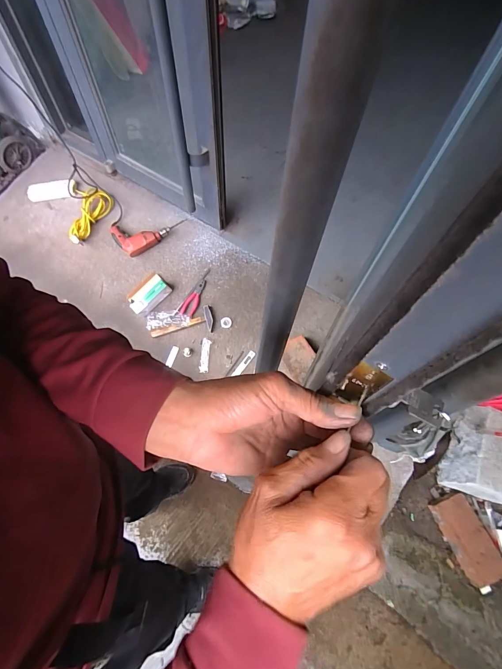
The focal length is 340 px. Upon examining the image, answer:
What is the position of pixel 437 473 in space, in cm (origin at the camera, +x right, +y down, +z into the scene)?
(56.1, 41.4, 111.6)

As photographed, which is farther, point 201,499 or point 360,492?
point 201,499

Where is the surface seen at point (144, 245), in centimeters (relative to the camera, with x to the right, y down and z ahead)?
(-40.0, -33.9, 121.4)

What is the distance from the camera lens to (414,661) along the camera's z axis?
972mm

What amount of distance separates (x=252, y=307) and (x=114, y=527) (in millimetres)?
896

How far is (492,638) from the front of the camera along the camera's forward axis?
3.208 ft

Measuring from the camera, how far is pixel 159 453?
26.0 cm

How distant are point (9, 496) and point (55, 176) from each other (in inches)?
56.53

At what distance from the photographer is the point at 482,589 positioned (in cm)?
100.7

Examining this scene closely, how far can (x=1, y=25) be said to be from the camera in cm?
90.7

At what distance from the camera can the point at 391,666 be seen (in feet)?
3.177

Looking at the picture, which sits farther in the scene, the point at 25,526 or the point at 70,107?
the point at 70,107

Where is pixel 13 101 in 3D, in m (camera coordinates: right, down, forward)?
(-0.895, -0.878, 1.161)

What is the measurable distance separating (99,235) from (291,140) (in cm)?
125.8

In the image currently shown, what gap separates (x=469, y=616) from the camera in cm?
100.3

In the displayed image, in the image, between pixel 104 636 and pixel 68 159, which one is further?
pixel 68 159

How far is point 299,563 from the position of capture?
0.207 meters

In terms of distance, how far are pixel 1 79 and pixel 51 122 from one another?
192 mm

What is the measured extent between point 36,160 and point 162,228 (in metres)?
0.657

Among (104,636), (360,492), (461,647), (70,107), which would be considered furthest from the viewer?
(70,107)

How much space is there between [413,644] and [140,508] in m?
0.806

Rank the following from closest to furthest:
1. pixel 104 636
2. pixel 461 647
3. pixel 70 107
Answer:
pixel 104 636
pixel 461 647
pixel 70 107

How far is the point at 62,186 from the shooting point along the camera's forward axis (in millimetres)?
1258
